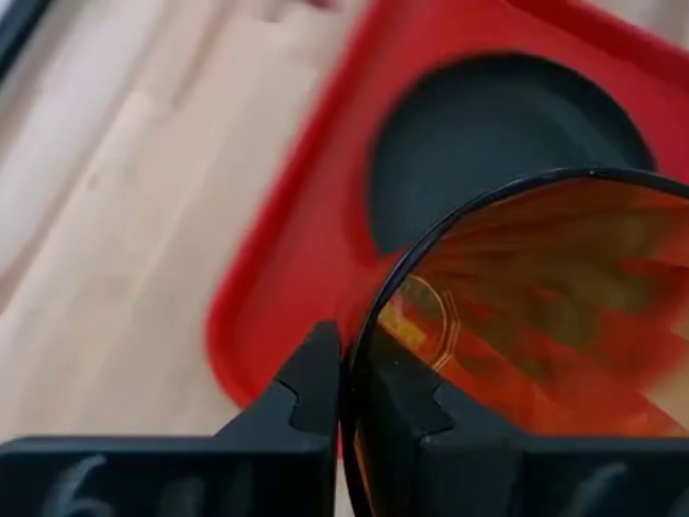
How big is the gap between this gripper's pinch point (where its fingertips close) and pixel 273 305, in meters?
0.277

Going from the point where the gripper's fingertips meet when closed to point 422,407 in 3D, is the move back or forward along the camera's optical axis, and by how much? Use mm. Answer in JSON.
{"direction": "back", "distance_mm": 43}

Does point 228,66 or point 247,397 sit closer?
point 247,397

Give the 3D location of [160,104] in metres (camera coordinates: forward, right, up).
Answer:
(0.391, -0.160, 0.134)

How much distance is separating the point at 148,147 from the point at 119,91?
57mm

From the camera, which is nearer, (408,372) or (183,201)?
(408,372)

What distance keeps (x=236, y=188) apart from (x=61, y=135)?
0.154 metres

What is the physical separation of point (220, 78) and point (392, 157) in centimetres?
16.7

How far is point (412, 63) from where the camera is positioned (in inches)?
17.19

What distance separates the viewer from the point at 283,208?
38.4 cm

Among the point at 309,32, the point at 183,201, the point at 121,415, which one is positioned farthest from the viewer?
the point at 309,32

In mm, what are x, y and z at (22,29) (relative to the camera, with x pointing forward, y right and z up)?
(371, -274, 195)

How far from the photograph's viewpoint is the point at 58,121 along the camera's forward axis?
373 millimetres

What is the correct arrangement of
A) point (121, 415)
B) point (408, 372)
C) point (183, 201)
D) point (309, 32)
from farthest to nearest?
point (309, 32)
point (183, 201)
point (121, 415)
point (408, 372)

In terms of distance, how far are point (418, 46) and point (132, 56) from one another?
259 mm

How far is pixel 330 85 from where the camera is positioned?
40.1 centimetres

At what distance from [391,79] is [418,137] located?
0.213 ft

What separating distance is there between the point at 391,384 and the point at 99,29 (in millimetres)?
447

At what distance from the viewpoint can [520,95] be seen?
434mm

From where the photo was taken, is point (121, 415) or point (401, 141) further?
point (401, 141)

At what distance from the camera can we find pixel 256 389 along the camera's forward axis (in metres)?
0.359

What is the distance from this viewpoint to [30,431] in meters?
0.334

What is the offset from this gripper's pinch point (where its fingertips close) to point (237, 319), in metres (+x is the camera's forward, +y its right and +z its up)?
(0.259, -0.087, -0.029)

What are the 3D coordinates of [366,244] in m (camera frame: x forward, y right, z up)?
(0.401, 0.018, 0.012)

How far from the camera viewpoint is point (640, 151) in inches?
17.46

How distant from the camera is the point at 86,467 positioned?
0.033 metres

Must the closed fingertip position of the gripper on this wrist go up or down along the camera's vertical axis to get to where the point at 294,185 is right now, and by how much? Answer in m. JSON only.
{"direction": "up", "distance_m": 0.081}
